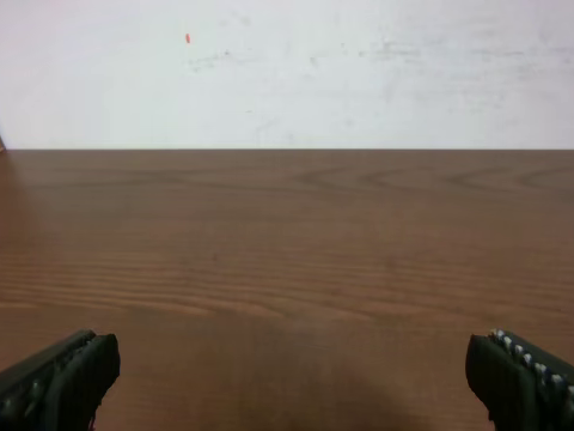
The distance from the camera to the pale wall at (390,72) is 0.541 m.
The camera is separated from point (62,78) by 0.590 m.
From the viewpoint of this photo, point (35,108) is 0.619 m away.
